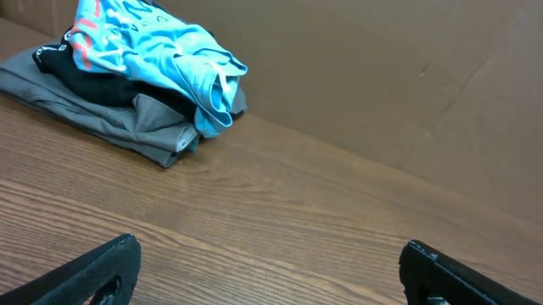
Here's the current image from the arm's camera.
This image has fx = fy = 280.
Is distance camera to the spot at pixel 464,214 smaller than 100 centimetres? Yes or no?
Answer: Yes
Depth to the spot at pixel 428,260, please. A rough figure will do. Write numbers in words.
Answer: Eight centimetres
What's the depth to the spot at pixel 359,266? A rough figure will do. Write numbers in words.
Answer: Thirty-four centimetres
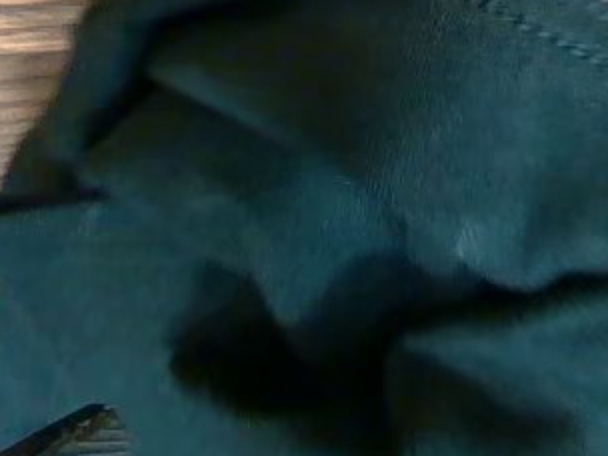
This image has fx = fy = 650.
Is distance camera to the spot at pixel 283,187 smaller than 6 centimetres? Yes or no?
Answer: No
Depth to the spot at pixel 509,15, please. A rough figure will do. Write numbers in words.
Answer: Thirteen centimetres
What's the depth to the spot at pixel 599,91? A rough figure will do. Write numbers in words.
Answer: Fourteen centimetres
